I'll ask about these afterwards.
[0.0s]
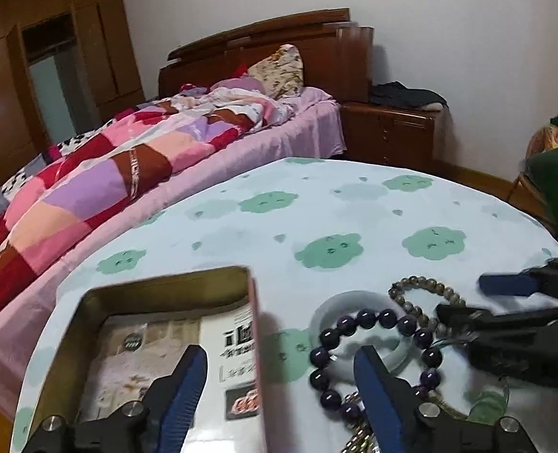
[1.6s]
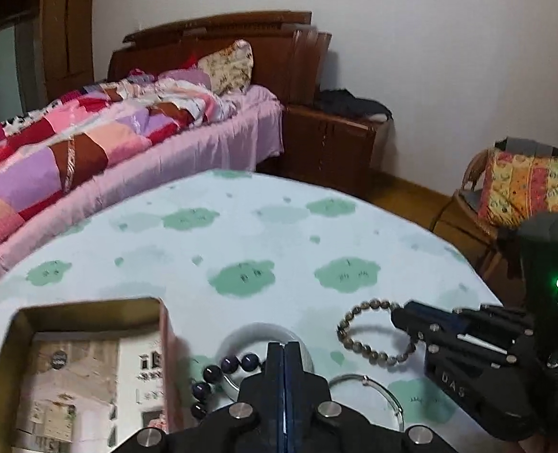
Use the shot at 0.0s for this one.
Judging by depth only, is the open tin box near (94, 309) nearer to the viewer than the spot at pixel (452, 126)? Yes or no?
Yes.
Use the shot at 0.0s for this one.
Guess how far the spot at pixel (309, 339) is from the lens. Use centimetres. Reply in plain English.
The distance between the camera and the spot at pixel (309, 339) comes out to 19.6 centimeters.
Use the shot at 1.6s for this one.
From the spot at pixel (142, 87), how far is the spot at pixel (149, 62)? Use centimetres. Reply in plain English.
Between the spot at pixel (142, 87) and the spot at pixel (149, 62), the distance is 81.5 centimeters.
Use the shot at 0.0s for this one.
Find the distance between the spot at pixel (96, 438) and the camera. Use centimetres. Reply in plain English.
The range from the camera to the spot at pixel (96, 438) is 5.2 centimeters.
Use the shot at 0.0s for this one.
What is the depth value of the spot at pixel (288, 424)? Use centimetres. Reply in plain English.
Along the camera's viewing axis, the spot at pixel (288, 424) is 14.5 centimeters out.
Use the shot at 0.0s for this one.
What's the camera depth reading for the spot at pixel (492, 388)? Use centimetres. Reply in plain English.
The distance between the lens and the spot at pixel (492, 388) is 13.3 centimeters.
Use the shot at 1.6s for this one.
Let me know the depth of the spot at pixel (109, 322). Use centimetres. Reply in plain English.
The photo places the spot at pixel (109, 322) at a depth of 20.7 centimeters.
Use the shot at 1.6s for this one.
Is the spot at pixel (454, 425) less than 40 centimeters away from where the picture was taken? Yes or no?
Yes.
